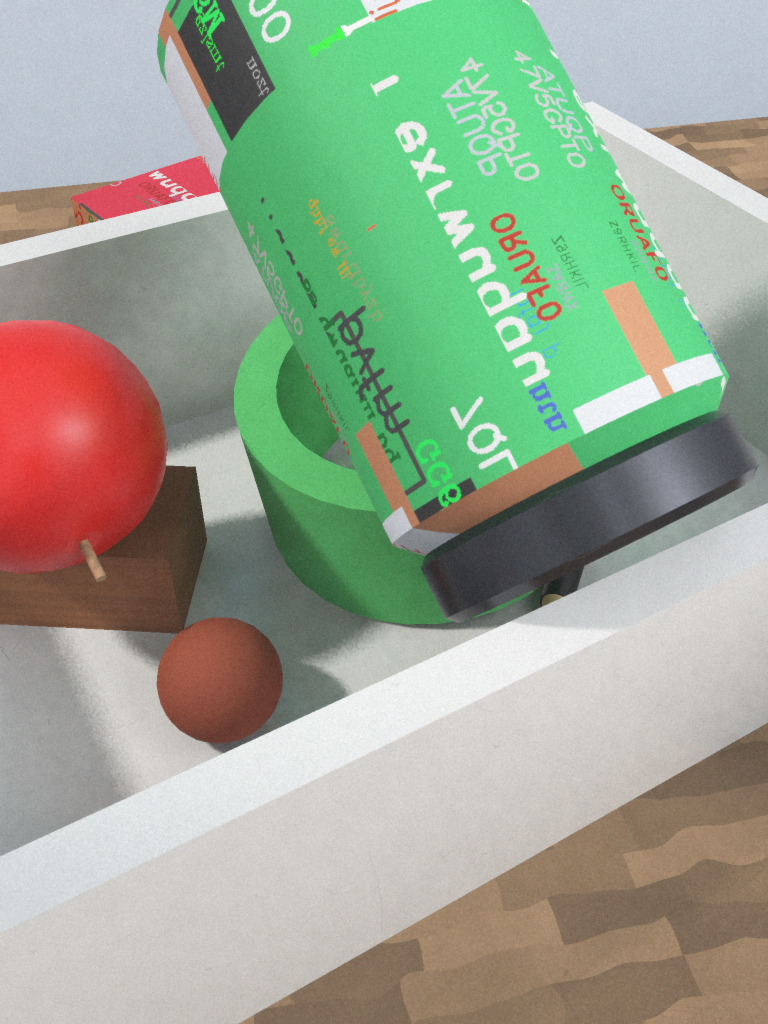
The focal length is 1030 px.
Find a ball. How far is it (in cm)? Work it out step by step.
Pixel: (219, 680)
Opposite edges: (220, 617), (220, 743)
Span in the image = 743 - 617 = 126 px
Actual span ~ 3.0 cm
Distance from the camera = focal length * actual span / span in the image = 1030 * 3.0 / 126 = 24.5 cm
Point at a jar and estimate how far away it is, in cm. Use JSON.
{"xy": [459, 279], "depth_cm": 17.8}
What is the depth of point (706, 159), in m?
0.511
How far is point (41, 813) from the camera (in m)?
0.243
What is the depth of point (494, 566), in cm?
18.4
